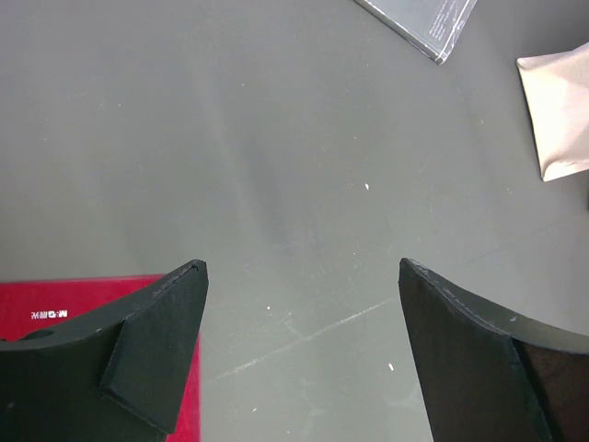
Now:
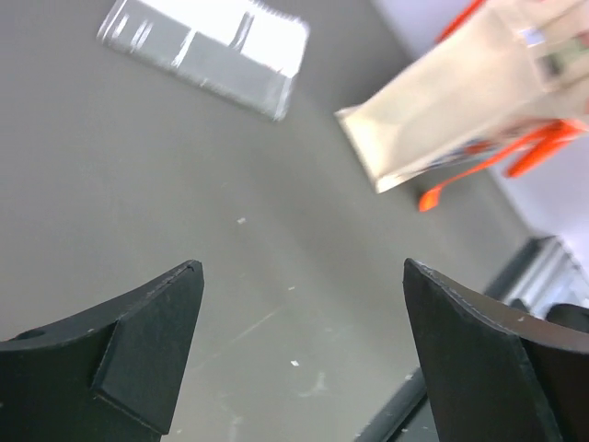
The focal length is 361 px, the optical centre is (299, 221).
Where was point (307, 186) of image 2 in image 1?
[456, 156]
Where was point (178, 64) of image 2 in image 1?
out of view
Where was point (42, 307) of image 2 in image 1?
[138, 245]
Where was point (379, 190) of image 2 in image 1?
[545, 177]
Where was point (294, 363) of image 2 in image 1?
[390, 366]
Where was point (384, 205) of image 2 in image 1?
[545, 199]
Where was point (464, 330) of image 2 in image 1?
on the gripper
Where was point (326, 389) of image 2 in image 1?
[418, 403]
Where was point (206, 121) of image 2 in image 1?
[351, 47]
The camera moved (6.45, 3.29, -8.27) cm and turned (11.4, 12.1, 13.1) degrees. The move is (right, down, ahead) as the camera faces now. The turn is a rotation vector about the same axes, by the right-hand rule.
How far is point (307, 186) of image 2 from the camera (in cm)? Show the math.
In image 1: (456, 156)
Lens distortion: small
With the camera's turn undone = (456, 156) rotated by (-11.4, -12.1, -13.1) degrees = (361, 207)
Shift in x = 361 - 307 = 54 px
Pixels from centre = 361 - 299 = 62 px
Depth = (focal length × move right - pixels from centre × move ahead) / shift = (361 × 6.45 - 62 × (-8.27)) / 54 = (2328.45 - (-512.74)) / 54 = 2841.19 / 54 = 52.6 cm
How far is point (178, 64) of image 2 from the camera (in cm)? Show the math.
In image 1: out of view, so can't triangulate
Depth by eye ≈ 48.6 cm
